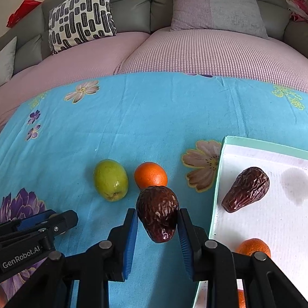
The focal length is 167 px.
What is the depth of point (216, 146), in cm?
20.4
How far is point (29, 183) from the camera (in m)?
0.22
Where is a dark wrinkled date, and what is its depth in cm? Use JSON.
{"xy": [157, 217], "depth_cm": 11.5}
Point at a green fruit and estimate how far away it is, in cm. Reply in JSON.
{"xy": [111, 180], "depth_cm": 16.8}
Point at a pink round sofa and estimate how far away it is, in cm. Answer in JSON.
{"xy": [183, 52], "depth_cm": 35.8}
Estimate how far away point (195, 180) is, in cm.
18.5
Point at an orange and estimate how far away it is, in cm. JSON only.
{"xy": [151, 175], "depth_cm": 16.6}
